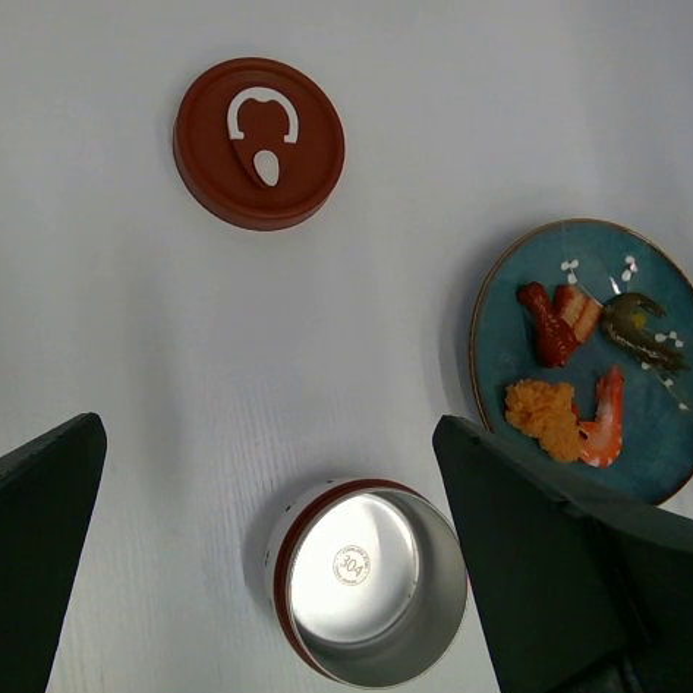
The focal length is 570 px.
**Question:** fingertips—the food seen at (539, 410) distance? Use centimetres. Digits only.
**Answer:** 27.9

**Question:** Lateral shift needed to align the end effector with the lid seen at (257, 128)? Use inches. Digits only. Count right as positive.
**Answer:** -0.6

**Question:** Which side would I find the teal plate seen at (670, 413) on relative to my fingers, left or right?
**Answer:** right

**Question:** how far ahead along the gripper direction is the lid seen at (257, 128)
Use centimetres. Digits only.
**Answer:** 27.4

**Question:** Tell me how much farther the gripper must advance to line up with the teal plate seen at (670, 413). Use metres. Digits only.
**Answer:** 0.165

